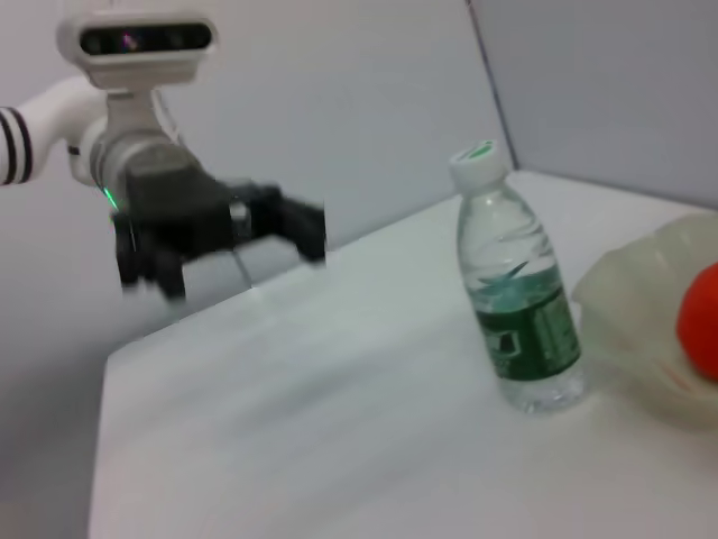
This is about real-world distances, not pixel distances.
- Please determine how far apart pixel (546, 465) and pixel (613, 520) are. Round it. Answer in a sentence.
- The direct distance between pixel (546, 465) and pixel (613, 520) works out to 6 cm.
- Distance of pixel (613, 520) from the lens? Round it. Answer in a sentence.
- The image puts pixel (613, 520) at a depth of 36 cm.
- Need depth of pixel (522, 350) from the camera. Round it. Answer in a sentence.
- Relative to the camera, pixel (522, 350) sits at a depth of 43 cm.
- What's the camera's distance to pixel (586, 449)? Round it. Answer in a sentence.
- Relative to the camera, pixel (586, 449) sits at a depth of 41 cm.
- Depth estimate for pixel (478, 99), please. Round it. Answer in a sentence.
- In camera coordinates, pixel (478, 99) has a depth of 93 cm.
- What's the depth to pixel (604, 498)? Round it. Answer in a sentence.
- In camera coordinates, pixel (604, 498) has a depth of 37 cm.
